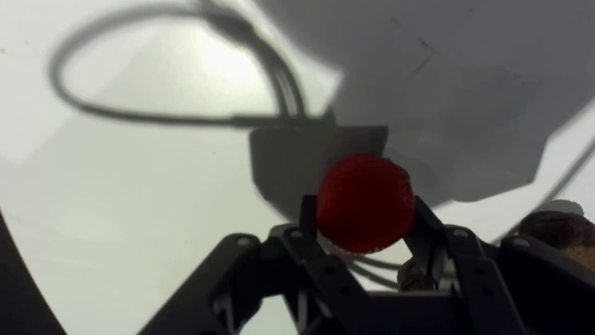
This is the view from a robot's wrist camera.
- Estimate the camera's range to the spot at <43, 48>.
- 14.4 cm, roughly.
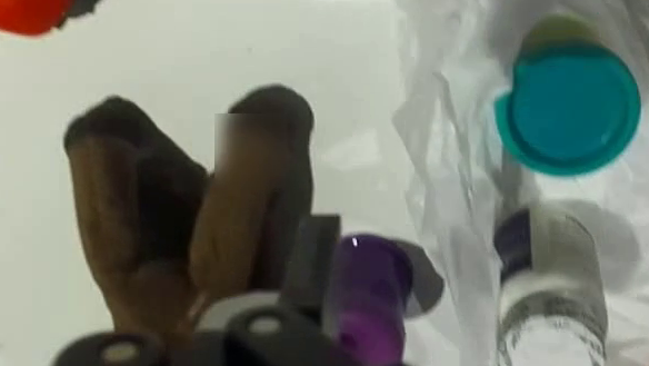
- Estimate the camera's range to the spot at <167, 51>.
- 35.8 cm, roughly.
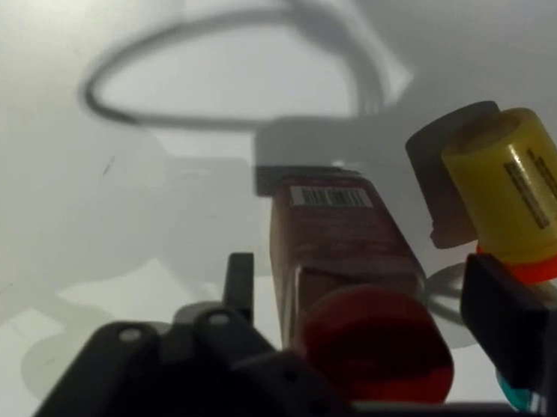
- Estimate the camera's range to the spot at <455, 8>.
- 21.2 cm, roughly.
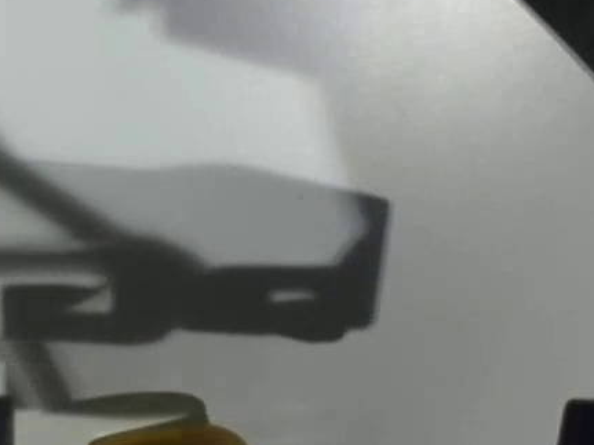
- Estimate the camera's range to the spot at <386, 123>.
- 20.6 cm, roughly.
